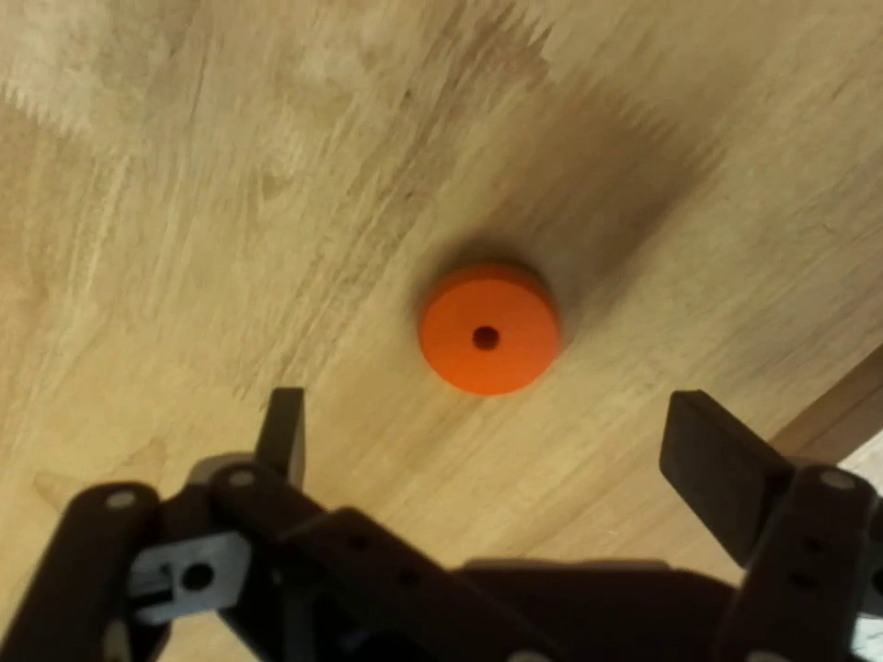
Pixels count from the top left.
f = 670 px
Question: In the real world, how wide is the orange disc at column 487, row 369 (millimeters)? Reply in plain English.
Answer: The true width of the orange disc at column 487, row 369 is 36 mm.

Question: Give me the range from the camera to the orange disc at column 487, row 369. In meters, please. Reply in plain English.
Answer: The estimated depth of the orange disc at column 487, row 369 from the camera is 0.181 m.

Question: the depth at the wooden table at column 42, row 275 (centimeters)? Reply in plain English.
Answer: The estimated depth of the wooden table at column 42, row 275 from the camera is 20.7 cm.

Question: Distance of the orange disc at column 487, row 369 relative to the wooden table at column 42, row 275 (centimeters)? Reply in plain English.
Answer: As the crow flies, the wooden table at column 42, row 275 to the orange disc at column 487, row 369 is 13.7 cm.

